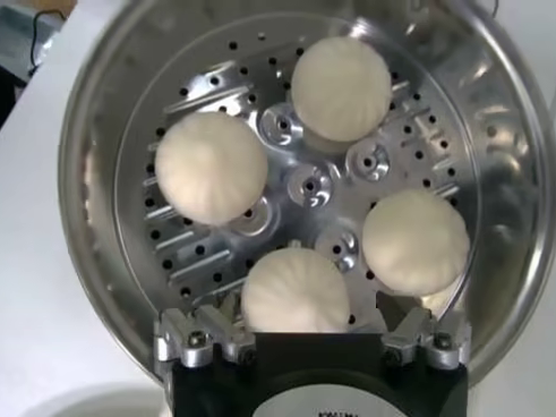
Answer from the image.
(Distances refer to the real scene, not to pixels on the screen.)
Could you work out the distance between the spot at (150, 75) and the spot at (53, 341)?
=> 28.9 cm
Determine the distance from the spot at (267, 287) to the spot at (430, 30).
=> 21.9 cm
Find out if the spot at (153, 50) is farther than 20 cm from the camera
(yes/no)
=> Yes
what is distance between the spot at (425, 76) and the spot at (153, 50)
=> 21.1 cm
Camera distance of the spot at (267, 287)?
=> 23.6 cm
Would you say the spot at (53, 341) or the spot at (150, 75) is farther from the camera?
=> The spot at (53, 341)
